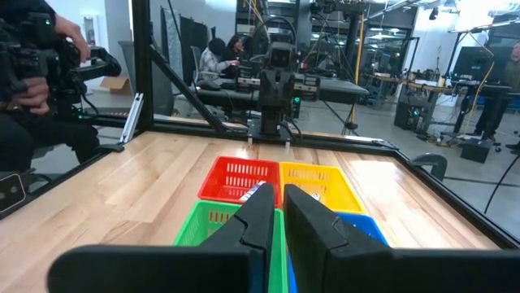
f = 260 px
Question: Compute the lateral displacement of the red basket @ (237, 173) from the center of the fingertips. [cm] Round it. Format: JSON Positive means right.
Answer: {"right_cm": -5}

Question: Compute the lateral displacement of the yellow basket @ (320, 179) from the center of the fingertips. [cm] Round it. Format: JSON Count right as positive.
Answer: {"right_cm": 10}

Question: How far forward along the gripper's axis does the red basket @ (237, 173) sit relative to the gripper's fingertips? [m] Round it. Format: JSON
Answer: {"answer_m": 0.35}

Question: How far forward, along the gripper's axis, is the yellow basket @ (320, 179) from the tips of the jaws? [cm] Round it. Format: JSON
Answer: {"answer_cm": 34}

